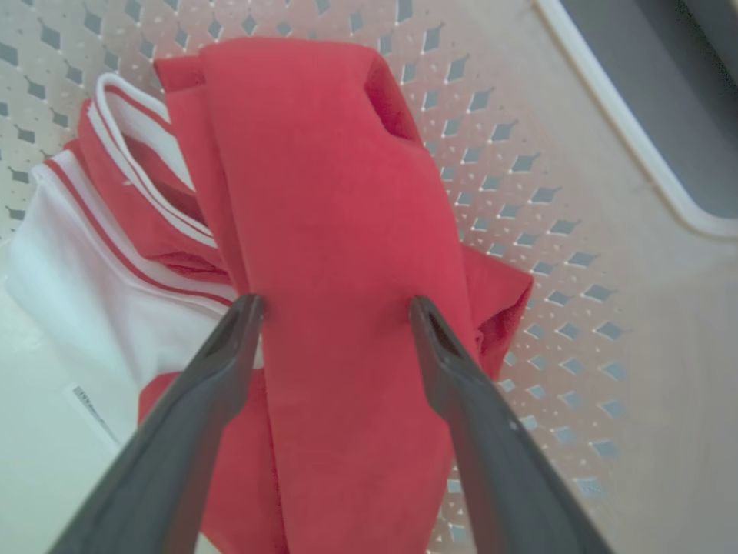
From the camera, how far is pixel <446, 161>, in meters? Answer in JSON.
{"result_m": 0.152}
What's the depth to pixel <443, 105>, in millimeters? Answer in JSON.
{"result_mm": 139}
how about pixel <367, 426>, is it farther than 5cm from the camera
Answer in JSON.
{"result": true}
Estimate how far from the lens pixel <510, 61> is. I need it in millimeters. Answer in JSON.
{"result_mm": 118}
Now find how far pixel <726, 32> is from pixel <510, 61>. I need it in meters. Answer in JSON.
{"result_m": 0.299}
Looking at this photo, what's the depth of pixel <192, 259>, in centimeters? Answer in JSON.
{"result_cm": 13.8}
